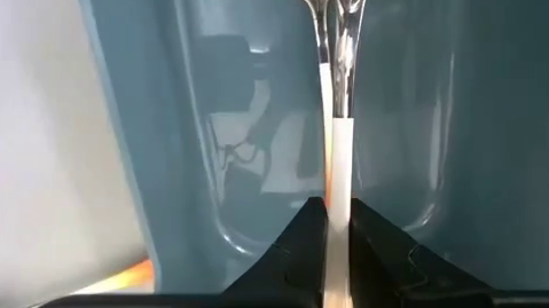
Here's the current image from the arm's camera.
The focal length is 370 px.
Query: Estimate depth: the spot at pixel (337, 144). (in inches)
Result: 3.8in.
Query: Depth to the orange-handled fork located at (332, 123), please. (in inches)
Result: 3.9in.
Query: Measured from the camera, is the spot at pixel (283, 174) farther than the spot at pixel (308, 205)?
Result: Yes.
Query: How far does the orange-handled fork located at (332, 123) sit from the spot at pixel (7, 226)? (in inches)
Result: 7.8in.
